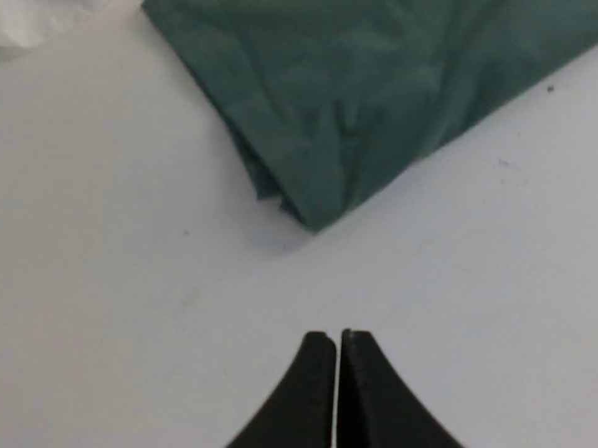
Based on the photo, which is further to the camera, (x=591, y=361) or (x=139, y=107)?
(x=139, y=107)

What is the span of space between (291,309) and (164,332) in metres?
0.090

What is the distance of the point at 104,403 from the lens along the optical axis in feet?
1.261

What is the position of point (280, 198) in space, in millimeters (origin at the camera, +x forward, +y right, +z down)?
(401, -13, -18)

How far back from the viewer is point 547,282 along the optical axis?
349 mm

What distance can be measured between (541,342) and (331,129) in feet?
0.659

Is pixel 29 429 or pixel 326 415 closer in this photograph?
pixel 326 415

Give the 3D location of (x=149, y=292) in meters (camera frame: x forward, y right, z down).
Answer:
(0.401, -0.105, 0.048)

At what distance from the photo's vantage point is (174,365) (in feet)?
1.253

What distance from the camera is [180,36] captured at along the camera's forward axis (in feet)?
1.508

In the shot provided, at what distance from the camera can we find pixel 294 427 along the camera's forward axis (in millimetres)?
78

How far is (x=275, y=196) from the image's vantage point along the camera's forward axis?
403 mm

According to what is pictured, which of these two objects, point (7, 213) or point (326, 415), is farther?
point (7, 213)

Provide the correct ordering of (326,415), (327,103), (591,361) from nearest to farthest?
(326,415)
(591,361)
(327,103)

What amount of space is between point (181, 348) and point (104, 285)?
7.6 cm

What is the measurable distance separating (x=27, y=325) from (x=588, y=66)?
43.5 centimetres

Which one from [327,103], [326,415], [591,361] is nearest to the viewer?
[326,415]

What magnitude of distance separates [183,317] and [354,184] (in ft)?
0.491

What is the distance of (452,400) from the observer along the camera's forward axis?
0.340m

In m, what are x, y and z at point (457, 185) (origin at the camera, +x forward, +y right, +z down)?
(0.378, 0.108, -0.026)

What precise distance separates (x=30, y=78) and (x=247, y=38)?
18.4 cm

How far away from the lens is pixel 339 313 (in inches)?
14.56

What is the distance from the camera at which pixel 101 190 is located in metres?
0.433
